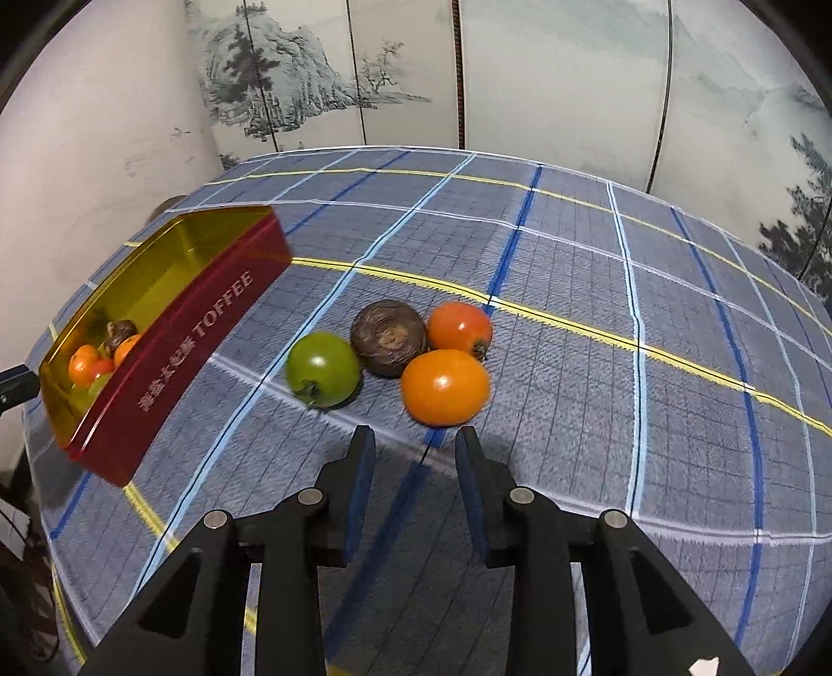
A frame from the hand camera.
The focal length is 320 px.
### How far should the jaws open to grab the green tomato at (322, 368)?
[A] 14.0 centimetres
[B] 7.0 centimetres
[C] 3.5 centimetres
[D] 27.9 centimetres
C

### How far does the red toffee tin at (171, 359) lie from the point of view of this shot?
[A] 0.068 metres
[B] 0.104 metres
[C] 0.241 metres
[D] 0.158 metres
D

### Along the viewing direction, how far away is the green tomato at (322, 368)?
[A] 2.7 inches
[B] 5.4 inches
B

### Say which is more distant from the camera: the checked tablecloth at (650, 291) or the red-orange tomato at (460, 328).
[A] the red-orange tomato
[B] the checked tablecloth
B

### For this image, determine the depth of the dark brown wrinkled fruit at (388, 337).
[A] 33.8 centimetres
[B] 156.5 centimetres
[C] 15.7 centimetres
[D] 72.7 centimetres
C

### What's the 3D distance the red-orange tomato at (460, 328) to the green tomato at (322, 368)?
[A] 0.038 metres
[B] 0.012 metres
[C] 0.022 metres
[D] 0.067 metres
D

